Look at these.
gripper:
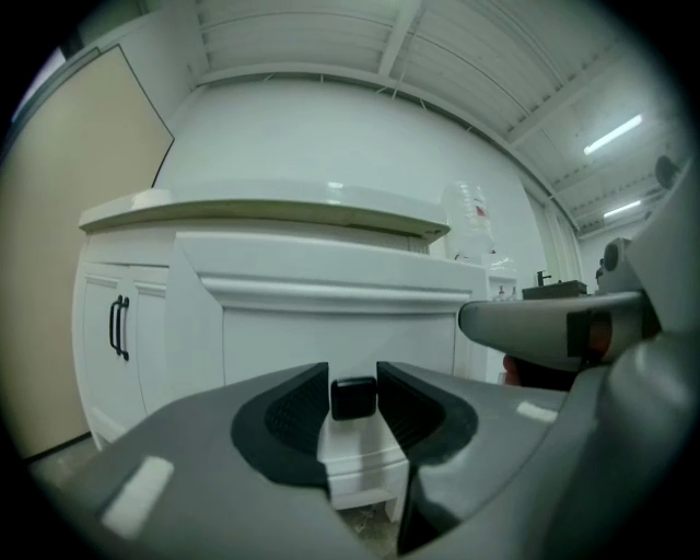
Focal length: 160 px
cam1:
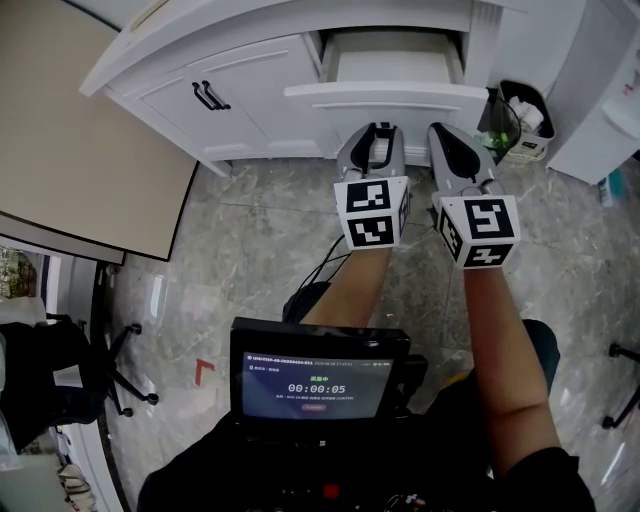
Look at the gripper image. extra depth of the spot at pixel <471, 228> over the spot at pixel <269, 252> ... 62.8 centimeters
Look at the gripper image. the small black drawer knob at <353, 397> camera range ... 9.0 centimeters
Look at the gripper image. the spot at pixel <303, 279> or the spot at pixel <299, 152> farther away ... The spot at pixel <299, 152>
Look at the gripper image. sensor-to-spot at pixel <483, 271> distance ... 13.5 centimeters
